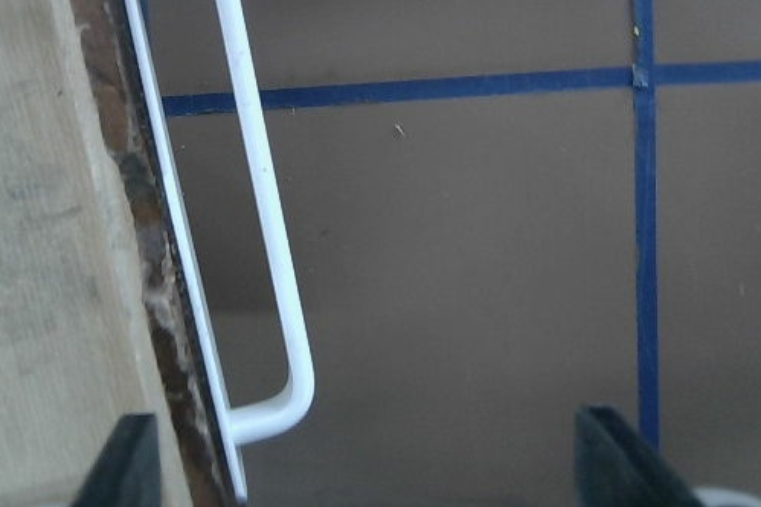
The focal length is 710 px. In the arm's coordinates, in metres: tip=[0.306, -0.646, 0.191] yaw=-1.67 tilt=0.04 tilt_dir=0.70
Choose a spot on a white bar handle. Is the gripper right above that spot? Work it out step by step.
White bar handle: at (253, 422)
Spot straight below the gripper: (347, 255)
Offset right in the picture ≈ -0.034 m
Offset up in the picture ≈ -0.032 m
Picture right, in the arm's axes = (cos(yaw), sin(yaw)) = (cos(-1.67), sin(-1.67)) = (-0.099, -0.995)
Picture up, in the arm's axes = (-sin(yaw), cos(yaw)) = (0.995, -0.099)
Move = offset right × picture right + offset up × picture up = -0.034 × (-0.099, -0.995) + (-0.032) × (0.995, -0.099) = (-0.028, 0.037) m
Target = tip + move = (0.306, -0.646) + (-0.028, 0.037) = (0.278, -0.609) m
Length of the move = √((-0.028)² + 0.037²) = 0.046 m
Lined up (within 0.02 m)? 0.046 ≥ 0.02, so no
